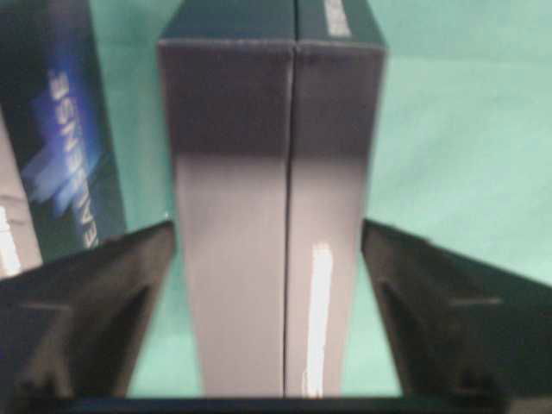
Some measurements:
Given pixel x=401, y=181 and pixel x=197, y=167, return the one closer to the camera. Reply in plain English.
Pixel x=197, y=167, it seems.
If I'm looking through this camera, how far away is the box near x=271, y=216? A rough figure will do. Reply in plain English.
The camera is 14 centimetres from the box near x=271, y=216.
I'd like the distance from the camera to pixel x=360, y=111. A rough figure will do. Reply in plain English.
About 12 centimetres.
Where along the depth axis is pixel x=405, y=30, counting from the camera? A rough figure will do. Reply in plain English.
23 centimetres or so.
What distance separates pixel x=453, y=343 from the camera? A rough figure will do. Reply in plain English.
That's 10 centimetres.
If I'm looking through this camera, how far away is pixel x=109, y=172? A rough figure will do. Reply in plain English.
Close to 26 centimetres.
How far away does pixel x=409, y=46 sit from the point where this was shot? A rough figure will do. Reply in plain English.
Close to 24 centimetres.
